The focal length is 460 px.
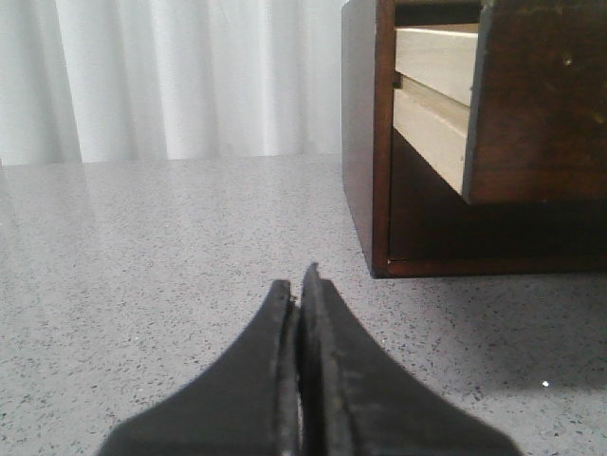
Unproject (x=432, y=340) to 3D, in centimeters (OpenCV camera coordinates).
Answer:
(7.6, 7.9, 27.6)

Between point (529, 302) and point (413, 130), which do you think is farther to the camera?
point (529, 302)

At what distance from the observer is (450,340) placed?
27.5cm

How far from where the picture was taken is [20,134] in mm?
732

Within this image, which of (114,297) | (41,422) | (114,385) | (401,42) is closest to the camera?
(41,422)

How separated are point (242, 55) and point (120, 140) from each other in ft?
0.769

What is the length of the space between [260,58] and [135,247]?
1.266ft

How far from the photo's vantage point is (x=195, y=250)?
41.3 cm

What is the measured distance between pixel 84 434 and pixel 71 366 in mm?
59

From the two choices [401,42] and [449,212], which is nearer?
[401,42]

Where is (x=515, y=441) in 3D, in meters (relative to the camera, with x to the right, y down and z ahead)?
(0.093, 0.103, 0.206)

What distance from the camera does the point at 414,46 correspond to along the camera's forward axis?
0.255 metres

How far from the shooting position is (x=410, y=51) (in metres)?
0.266

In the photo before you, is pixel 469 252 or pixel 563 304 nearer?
pixel 563 304

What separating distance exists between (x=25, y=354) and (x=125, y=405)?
0.088 m

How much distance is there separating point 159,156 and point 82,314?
1.522 feet

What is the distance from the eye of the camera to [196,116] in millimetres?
727

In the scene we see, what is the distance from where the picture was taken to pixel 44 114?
2.364 ft

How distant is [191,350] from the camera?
276 millimetres

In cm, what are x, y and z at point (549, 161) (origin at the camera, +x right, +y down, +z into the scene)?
(8.9, -1.7, 17.0)

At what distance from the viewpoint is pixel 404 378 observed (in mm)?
68

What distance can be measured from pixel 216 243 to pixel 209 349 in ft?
0.521

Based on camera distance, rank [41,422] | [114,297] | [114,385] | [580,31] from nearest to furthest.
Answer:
[580,31] < [41,422] < [114,385] < [114,297]
